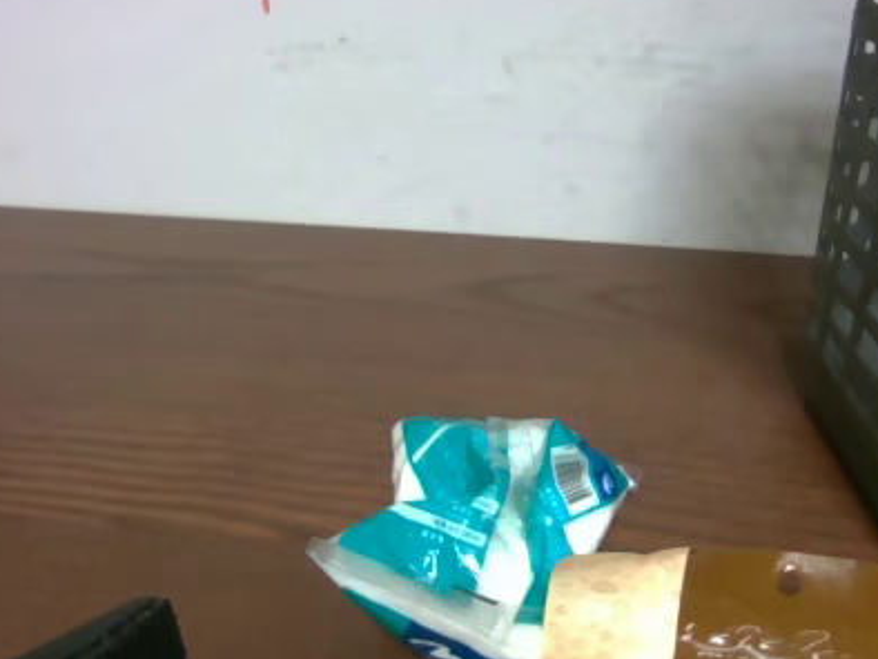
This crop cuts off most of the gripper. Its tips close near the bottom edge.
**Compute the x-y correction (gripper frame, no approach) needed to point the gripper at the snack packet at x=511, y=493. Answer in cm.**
Move the gripper 0.4 centimetres to the left and 8.2 centimetres down.

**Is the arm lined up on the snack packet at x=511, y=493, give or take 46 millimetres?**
no

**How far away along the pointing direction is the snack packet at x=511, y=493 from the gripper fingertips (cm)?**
Looks like 15.5 centimetres.

